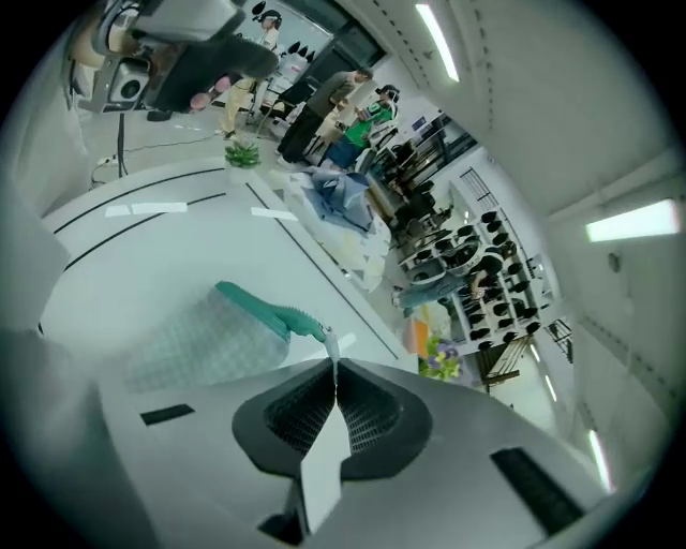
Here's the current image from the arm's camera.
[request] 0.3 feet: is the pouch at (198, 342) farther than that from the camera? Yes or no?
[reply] Yes
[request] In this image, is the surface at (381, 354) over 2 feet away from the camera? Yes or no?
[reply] No
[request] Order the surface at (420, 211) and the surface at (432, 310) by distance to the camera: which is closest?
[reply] The surface at (432, 310)
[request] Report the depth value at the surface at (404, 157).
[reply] 13.5 feet
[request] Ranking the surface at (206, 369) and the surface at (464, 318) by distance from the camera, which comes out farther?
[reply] The surface at (464, 318)
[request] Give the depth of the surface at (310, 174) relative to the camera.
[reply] 2.4 feet
